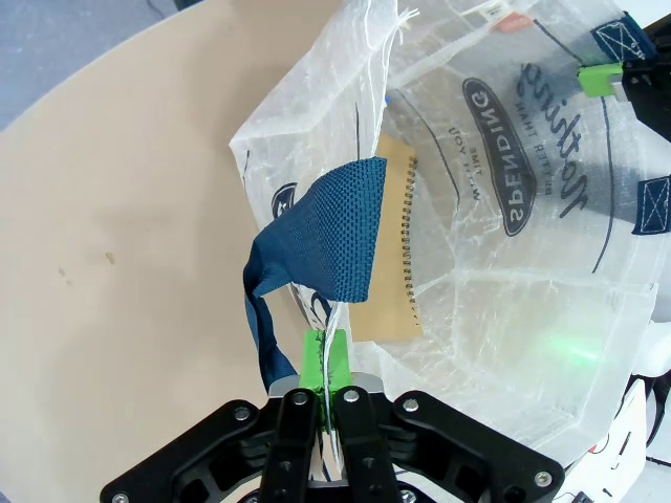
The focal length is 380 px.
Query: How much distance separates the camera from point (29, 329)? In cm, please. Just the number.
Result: 30.4
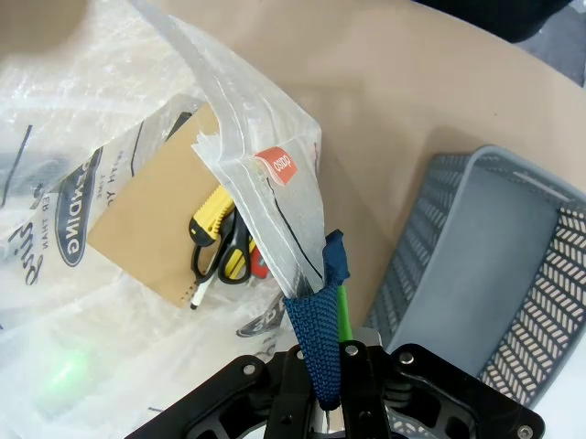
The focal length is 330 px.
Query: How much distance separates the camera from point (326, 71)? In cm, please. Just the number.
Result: 33.8
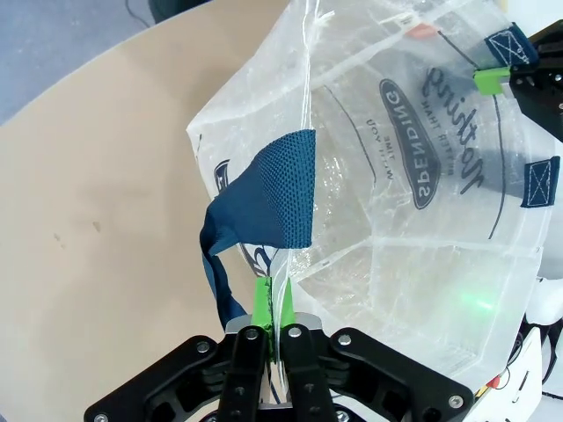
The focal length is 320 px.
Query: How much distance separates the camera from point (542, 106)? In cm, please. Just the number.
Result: 14.1
